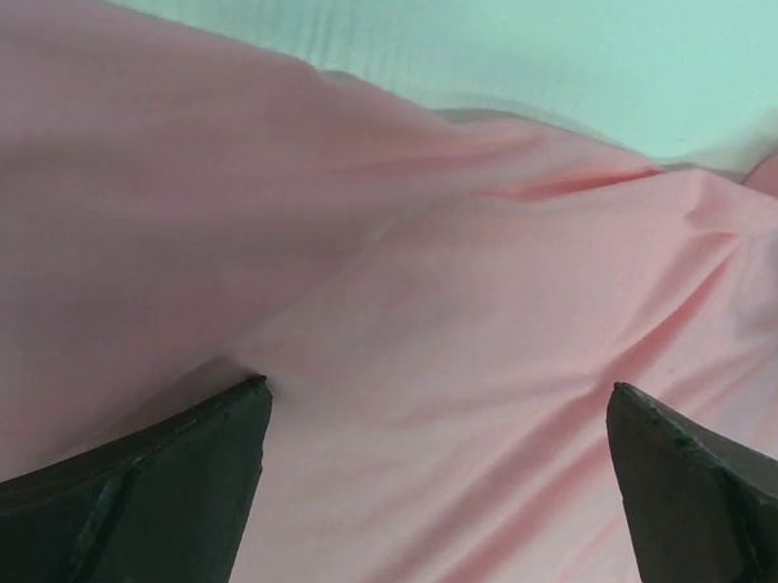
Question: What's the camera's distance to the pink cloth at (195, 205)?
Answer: Measured from the camera, the pink cloth is 11.4 cm away.

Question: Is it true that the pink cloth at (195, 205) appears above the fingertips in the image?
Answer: Yes.

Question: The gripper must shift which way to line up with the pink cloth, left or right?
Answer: To line up with the pink cloth, the gripper must shift left.

